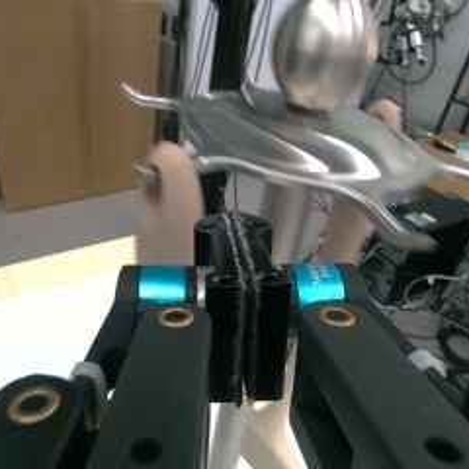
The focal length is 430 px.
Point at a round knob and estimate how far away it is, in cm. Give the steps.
Pixel: (317, 40)
Edge pixels: (272, 55), (374, 55)
Size in the image = 374 - 272 = 102 px
Physical size ≈ 3.1 cm
Distance = focal length · physical size / size in the image = 430 · 3.1 / 102 = 13.1 cm
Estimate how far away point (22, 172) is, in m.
1.851
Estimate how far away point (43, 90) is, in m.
1.715
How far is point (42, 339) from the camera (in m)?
0.548
